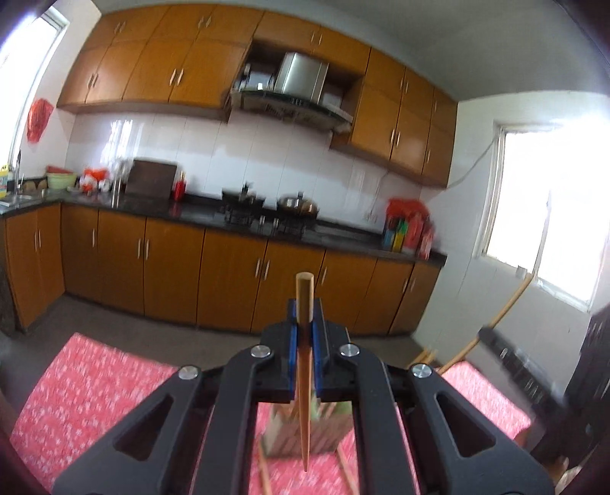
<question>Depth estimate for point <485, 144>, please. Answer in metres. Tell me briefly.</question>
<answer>In camera coordinates, point <485, 144> has a depth of 1.50 metres.</answer>
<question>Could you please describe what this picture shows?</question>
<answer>A black gripper holds an upright wooden stick in front of a patterned pinkish-red cloth with a container of sticks, in a kitchen with brown wooden cabinets, a dark countertop and a range hood.</answer>
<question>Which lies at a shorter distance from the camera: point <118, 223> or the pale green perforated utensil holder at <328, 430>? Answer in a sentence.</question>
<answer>In this photo, of point <118, 223> and the pale green perforated utensil holder at <328, 430>, the one closer to the camera is the pale green perforated utensil holder at <328, 430>.</answer>
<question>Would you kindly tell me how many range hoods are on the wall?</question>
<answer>There is one range hood on the wall.</answer>
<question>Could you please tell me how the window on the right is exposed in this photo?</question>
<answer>Overexposed, nearly pure white</answer>
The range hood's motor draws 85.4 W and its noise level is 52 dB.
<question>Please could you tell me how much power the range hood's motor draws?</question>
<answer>The range hood's motor draws 85.4 W.</answer>
